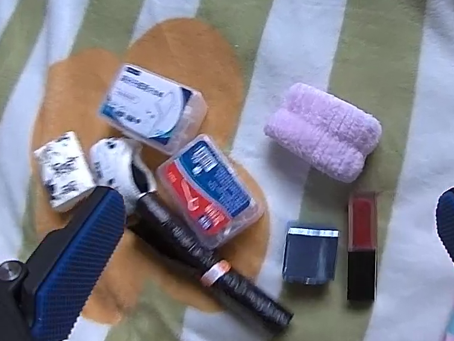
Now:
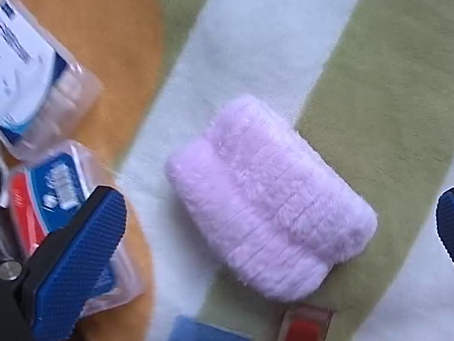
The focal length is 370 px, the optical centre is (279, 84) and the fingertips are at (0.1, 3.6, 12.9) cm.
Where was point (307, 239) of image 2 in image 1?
[347, 136]
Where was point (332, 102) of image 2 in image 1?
[342, 78]
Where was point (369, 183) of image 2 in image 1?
[372, 112]
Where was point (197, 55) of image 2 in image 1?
[263, 73]
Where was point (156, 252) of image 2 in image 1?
[264, 188]
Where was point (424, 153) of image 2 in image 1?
[397, 91]
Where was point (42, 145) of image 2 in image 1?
[182, 142]
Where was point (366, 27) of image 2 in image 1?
[350, 36]
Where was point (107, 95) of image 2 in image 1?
[213, 108]
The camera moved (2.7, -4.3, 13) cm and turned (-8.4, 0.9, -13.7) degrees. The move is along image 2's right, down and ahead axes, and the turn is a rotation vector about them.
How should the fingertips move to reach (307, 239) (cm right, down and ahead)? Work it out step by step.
Match in image 1: (347, 136)
Lens distortion: large, but it mostly cancels out here
With the camera's turn undone = (347, 136) rotated by (8.4, -0.9, 13.7) degrees = (333, 96)
Shift in y = 96 - 239 = -143 px
Pixels from centre = 96 - 84 = 12 px
Depth = (focal length × move down - pixels from centre × move ahead) / shift = (370 × (-4.3) - 12 × 13) / (-143) = (-1591 - 156) / (-143) = -1747 / (-143) = 12.2 cm
Right of the camera ≈ 1.0 cm
Down from the camera ≈ 5.4 cm
From the fingertips = (right, down, depth) - fingertips = (1.0, 5.4, 12.2) - (0.1, 3.6, 12.9) = (0.9, 1.8, -0.7) cm
Between the fingers? maybe
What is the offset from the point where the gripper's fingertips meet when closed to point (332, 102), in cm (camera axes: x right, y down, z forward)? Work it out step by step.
Match in image 1: (342, 78)
Lens distortion: small
With the camera's turn undone = (342, 78) rotated by (8.4, -0.9, 13.7) degrees = (343, 38)
Shift in y = 38 - 102 = -64 px
Pixels from centre = 38 - 84 = -46 px
Depth = (focal length × move down - pixels from centre × move ahead) / shift = (370 × (-4.3) - (-46) × 13) / (-64) = (-1591 - (-598)) / (-64) = -993 / (-64) = 15.5 cm
Right of the camera = (x - centre x) × depth / focal length = (332 - 279) × 15.5 / 370 = 2.2 cm
Down from the camera = (y - centre y) × depth / focal length = (102 - 84) × 15.5 / 370 = 0.8 cm
From the fingertips = (right, down, depth) - fingertips = (2.2, 0.8, 15.5) - (0.1, 3.6, 12.9) = (2.1, -2.8, 2.6) cm
Between the fingers? no
